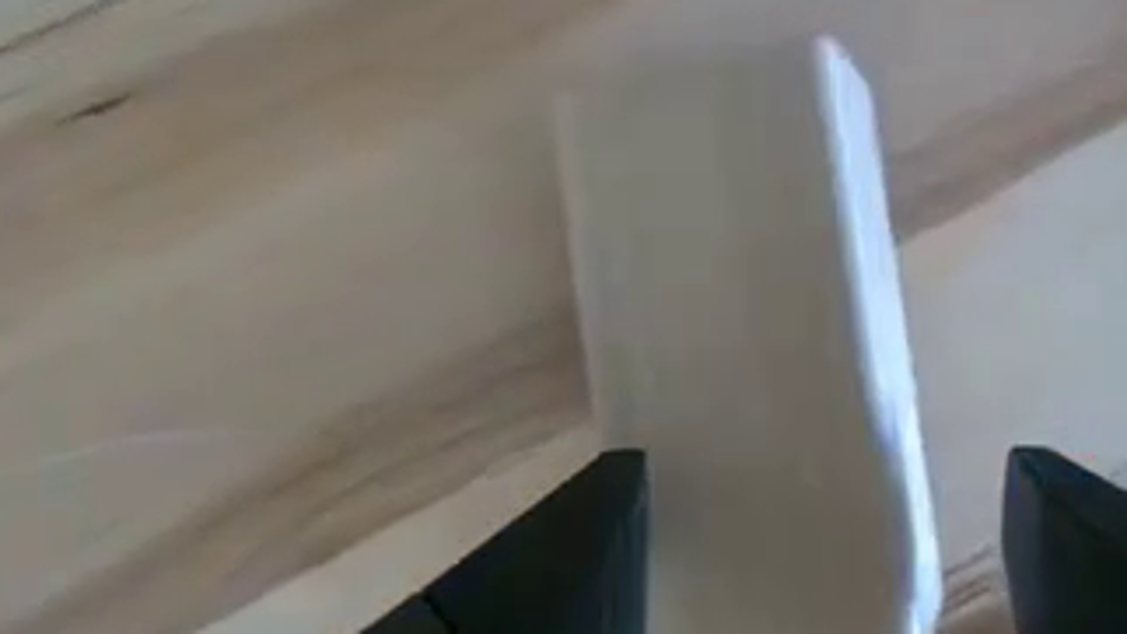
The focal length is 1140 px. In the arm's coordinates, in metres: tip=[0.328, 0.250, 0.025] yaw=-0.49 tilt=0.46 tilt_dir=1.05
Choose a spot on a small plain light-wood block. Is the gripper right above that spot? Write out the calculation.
Small plain light-wood block: pixel (747, 352)
Where the gripper would land: (837, 489)
Offset right in the picture ≈ -0.009 m
Offset up in the picture ≈ 0.015 m
Picture right, in the arm's axes = (cos(yaw), sin(yaw)) = (cos(-0.49), sin(-0.49)) = (0.882, -0.471)
Picture up, in the arm's axes = (-sin(yaw), cos(yaw)) = (0.471, 0.882)
Move = offset right × picture right + offset up × picture up = -0.009 × (0.882, -0.471) + 0.015 × (0.471, 0.882) = (-0.001, 0.017) m
Target = tip + move = (0.328, 0.250) + (-0.001, 0.017) = (0.327, 0.267) m
Length of the move = √((-0.001)² + 0.017²) = 0.017 m
Lined up (within 0.02 m)? 0.017 < 0.02, so yes
